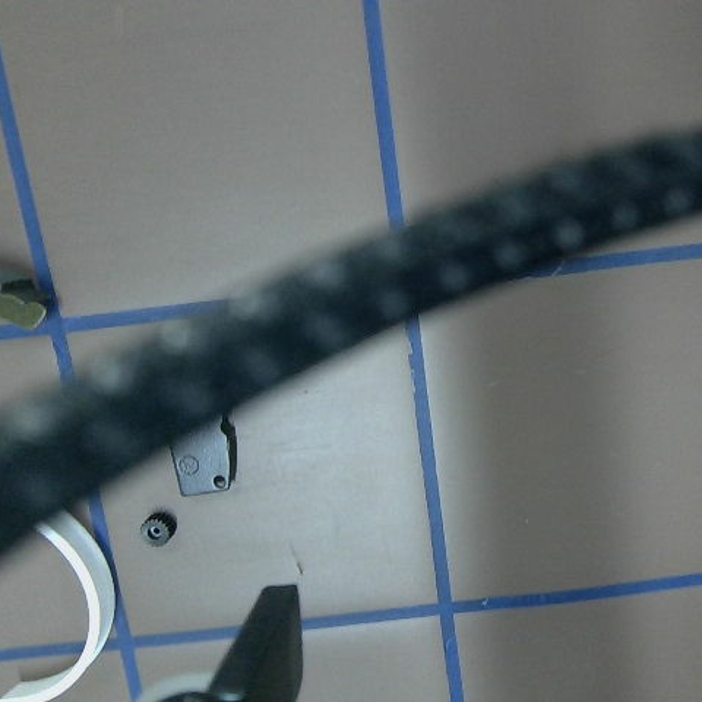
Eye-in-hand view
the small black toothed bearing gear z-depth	48.4 centimeters
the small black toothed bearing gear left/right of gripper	left
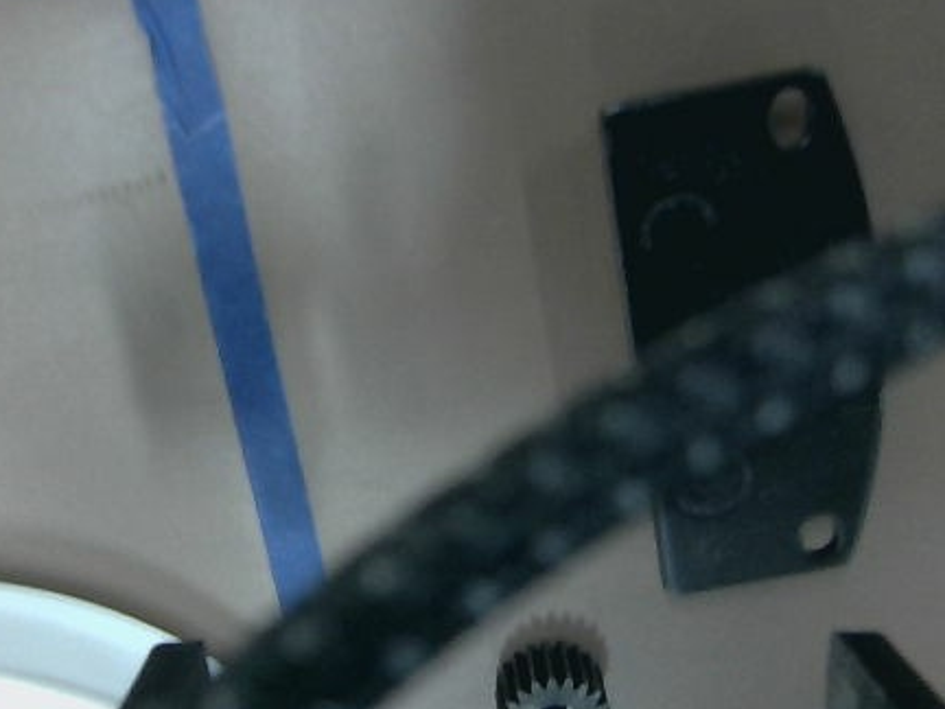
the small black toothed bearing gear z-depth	19.6 centimeters
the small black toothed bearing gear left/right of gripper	right
